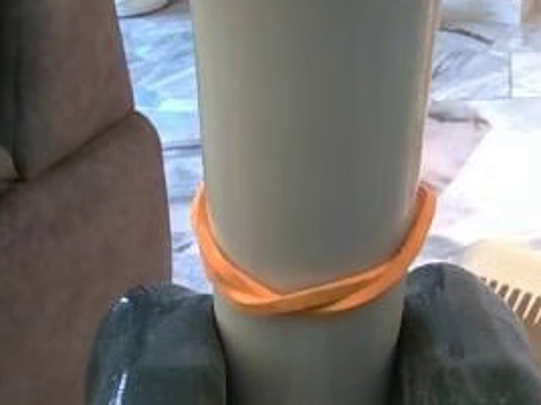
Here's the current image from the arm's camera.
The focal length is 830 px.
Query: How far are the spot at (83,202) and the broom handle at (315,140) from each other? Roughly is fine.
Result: 34 in
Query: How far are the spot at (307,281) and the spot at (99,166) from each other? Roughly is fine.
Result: 35 in
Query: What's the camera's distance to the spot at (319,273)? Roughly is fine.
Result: 3 in
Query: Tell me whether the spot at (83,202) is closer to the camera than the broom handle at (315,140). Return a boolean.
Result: false
